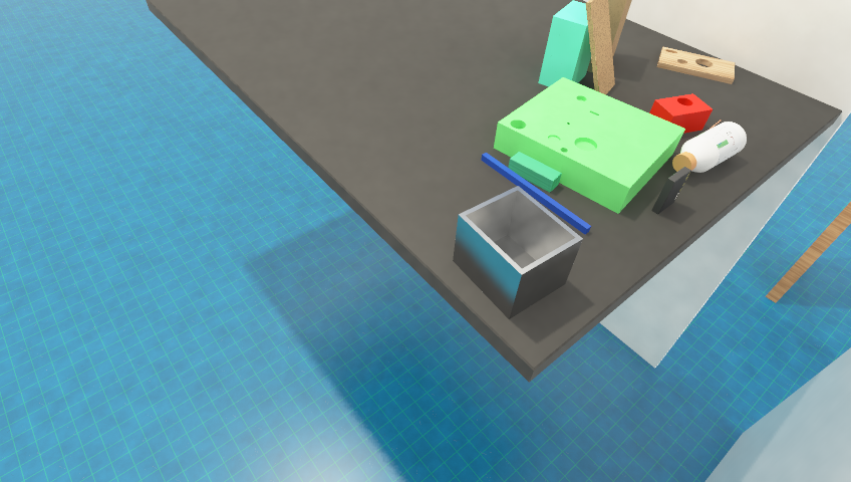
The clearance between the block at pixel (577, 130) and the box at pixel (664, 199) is 3 centimeters.
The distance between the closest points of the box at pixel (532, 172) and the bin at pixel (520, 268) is 11 centimeters.
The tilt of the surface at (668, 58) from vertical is 90°.
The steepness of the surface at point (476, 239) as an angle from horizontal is 89°.
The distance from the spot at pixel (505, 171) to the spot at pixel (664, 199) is 22 centimeters.
